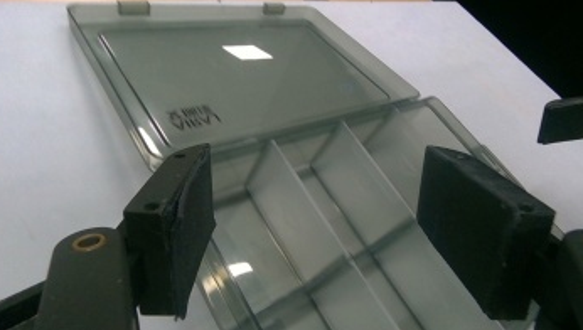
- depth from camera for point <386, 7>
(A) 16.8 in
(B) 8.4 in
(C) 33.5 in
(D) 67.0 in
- (A) 16.8 in
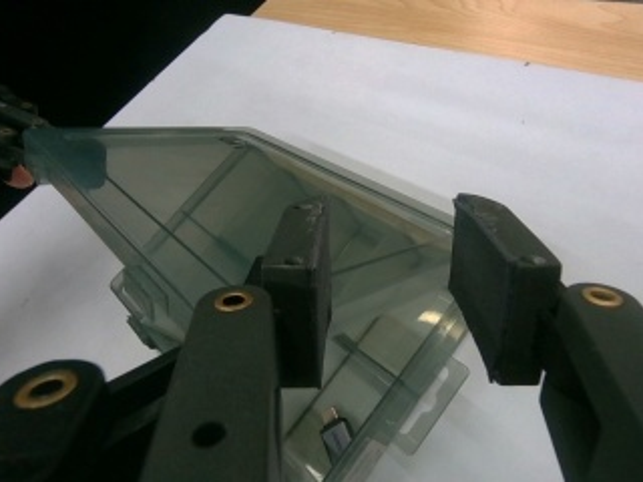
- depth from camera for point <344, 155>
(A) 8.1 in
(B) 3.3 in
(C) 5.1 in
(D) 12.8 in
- (D) 12.8 in
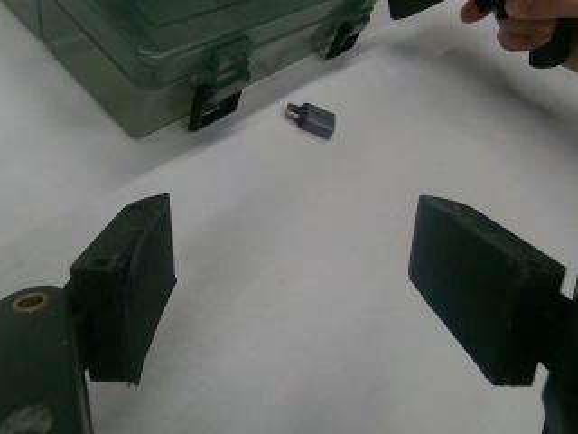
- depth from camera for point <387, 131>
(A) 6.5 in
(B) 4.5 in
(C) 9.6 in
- (C) 9.6 in
